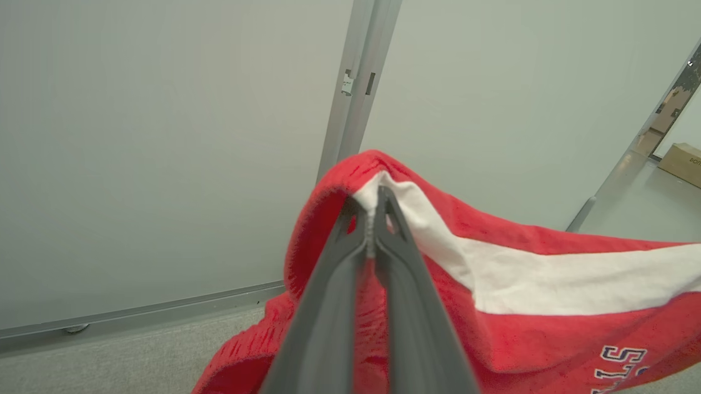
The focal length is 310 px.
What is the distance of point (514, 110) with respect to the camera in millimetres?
577

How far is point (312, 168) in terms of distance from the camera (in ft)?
1.380

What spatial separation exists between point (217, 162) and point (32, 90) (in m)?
0.164

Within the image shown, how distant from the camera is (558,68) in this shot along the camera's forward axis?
0.566m

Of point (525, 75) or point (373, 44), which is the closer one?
point (373, 44)

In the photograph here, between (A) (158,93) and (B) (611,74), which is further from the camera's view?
(B) (611,74)

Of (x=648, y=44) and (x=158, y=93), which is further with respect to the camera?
(x=648, y=44)

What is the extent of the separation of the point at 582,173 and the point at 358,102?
29.17 inches

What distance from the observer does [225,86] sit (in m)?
0.314

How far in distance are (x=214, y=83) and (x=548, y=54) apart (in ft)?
1.893

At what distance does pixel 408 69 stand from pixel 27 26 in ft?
1.283

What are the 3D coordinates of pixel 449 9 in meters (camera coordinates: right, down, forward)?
(0.138, -0.261, 0.402)

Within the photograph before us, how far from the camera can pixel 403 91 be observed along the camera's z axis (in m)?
0.437

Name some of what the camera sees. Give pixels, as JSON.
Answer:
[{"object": "red garment", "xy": [555, 320]}]

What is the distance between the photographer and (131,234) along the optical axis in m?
0.352

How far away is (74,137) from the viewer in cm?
27.4

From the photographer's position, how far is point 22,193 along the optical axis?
279 mm

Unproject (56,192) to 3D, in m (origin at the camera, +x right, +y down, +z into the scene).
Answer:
(-0.283, -0.005, 0.291)
